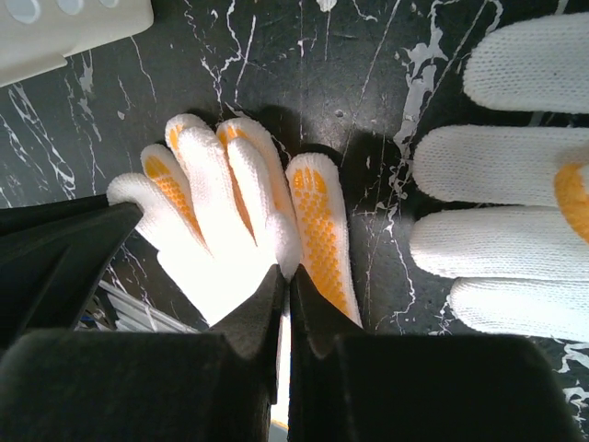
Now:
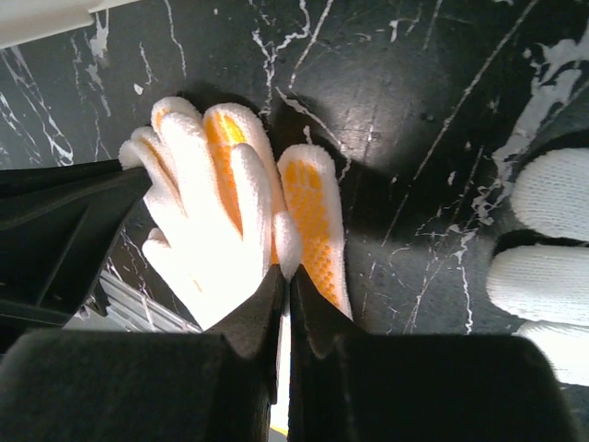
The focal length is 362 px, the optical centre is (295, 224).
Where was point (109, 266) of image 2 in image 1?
[115, 280]
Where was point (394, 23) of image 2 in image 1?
[300, 42]
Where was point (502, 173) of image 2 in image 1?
[404, 153]
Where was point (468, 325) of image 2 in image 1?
[412, 293]
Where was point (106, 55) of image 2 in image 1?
[93, 89]
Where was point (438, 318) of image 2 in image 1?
[387, 290]
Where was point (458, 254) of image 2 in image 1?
[389, 228]
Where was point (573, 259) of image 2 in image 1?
[467, 218]
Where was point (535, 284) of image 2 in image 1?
[444, 245]
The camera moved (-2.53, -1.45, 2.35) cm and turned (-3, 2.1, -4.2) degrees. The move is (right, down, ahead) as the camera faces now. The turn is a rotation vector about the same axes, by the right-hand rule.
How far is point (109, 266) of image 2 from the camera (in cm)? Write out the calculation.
Same point in image 1: (115, 280)
Lens distortion: small
Without the rotation = (115, 280) rotated by (3, -2.1, 4.2) degrees = (96, 248)
Shift in y = 248 - 266 = -18 px
Pixels from centre = 248 - 224 = 24 px
Depth = (focal length × move down - pixels from centre × move ahead) / shift = (362 × (-1.45) - 24 × 2.35) / (-18) = (-524.9 - 56.4) / (-18) = -581.3 / (-18) = 32.3 cm
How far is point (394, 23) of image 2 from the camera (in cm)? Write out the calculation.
Same point in image 1: (300, 42)
Lens distortion: small
Without the rotation = (300, 42) rotated by (3, -2.1, 4.2) degrees = (301, 18)
Shift in x = 301 - 394 = -93 px
Pixels from centre = 301 - 295 = 6 px
Depth = (focal length × move right - pixels from centre × move ahead) / shift = (362 × (-2.53) - 6 × 2.35) / (-93) = (-915.86 - 14.1) / (-93) = -929.96 / (-93) = 10.0 cm
